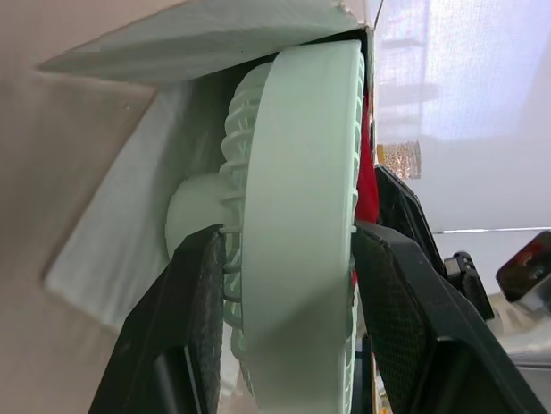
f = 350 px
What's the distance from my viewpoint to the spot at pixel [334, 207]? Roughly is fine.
8cm
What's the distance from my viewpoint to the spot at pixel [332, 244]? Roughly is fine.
8cm
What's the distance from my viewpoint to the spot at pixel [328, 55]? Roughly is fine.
10cm
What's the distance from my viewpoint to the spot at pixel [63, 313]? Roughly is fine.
11cm
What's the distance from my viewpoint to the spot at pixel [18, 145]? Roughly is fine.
10cm
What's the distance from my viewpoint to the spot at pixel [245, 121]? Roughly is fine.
10cm
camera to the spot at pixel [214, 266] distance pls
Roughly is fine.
8cm
